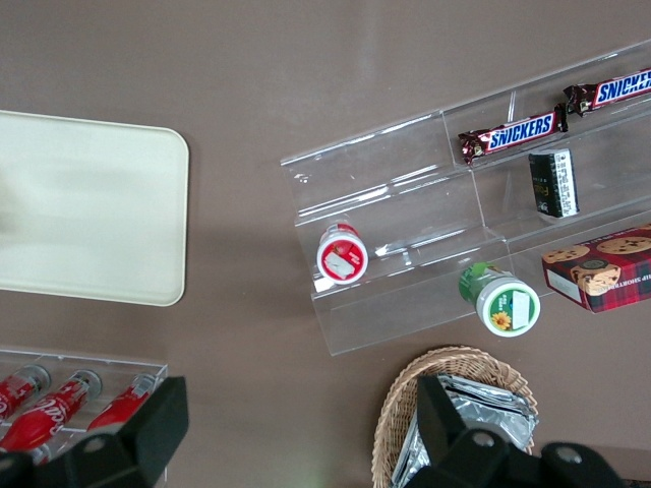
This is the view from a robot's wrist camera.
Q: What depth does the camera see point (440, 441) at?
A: 4.4 inches
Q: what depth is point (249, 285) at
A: 23.4 inches
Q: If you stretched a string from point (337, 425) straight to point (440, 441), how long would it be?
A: 22.6 inches
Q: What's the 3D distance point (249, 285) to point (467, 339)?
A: 13.2 inches
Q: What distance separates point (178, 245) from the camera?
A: 22.9 inches
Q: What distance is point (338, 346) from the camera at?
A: 19.4 inches
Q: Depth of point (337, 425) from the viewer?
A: 25.0 inches
